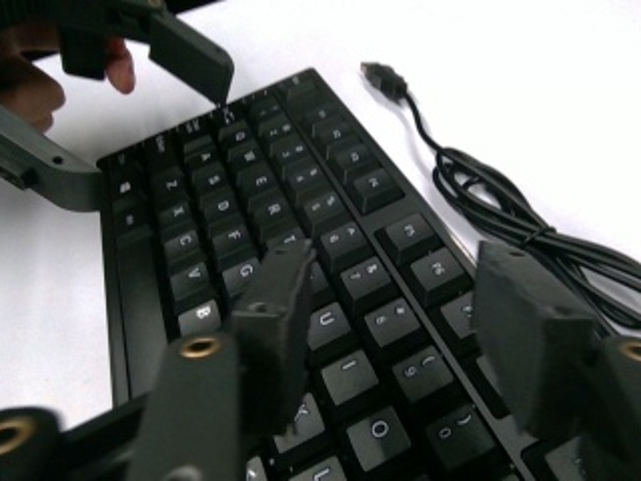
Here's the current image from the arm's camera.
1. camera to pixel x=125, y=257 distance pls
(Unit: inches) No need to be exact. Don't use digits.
Seven inches
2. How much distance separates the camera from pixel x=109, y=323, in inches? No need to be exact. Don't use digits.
Seven inches
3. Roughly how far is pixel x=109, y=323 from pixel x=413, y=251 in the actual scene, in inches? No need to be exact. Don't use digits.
Five inches
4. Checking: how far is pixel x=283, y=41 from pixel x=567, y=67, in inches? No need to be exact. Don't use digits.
Seven inches
